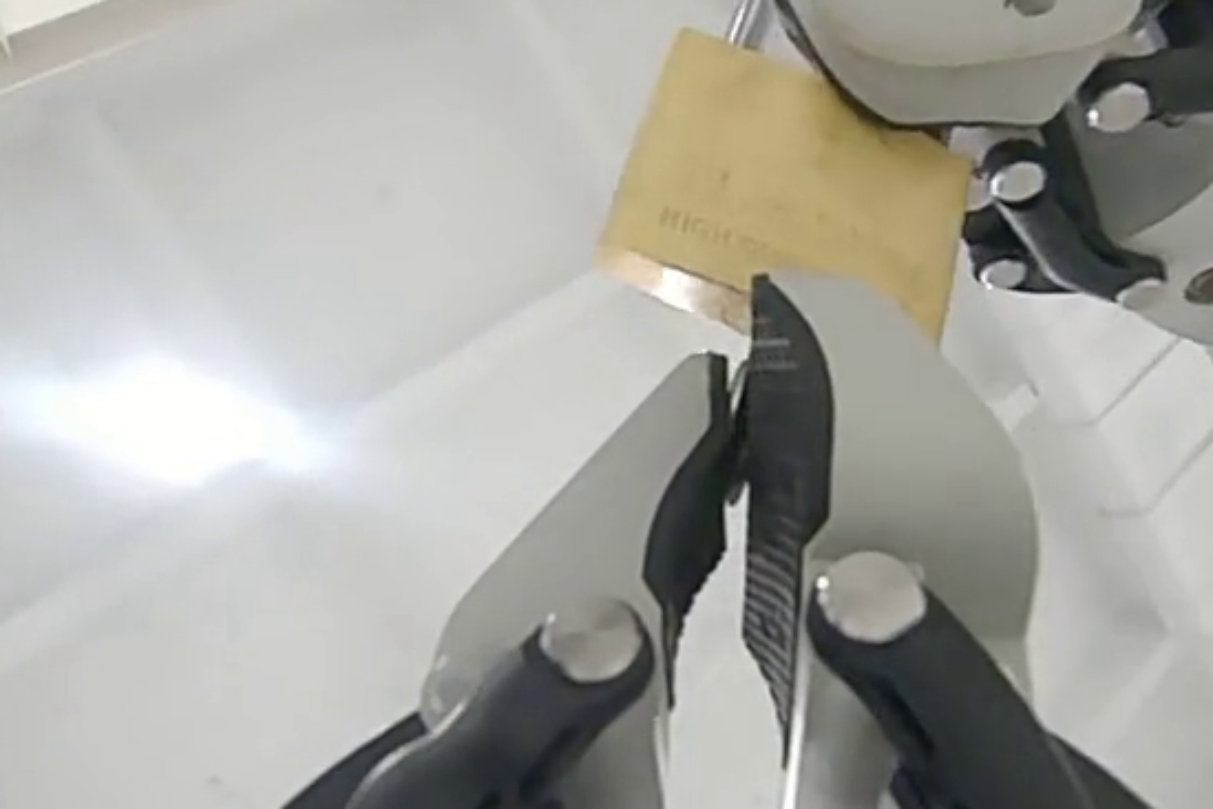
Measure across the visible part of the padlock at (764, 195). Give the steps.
Physical span ≈ 4.7 cm
Edge pixels: (633, 149), (956, 263)
Span in the image = sqrt((956 - 633)^2 + (263 - 149)^2) = 343 px
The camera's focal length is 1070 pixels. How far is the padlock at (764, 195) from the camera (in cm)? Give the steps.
Depth = focal length * physical span / span in the image = 1070 * 4.7 / 343 = 14.7 cm
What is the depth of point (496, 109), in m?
2.765
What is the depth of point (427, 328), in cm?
256.2
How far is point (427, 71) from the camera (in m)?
2.692
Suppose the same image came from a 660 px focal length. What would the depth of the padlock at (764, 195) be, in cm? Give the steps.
Depth = focal length * physical span / span in the image = 660 * 4.7 / 343 = 9.0 cm
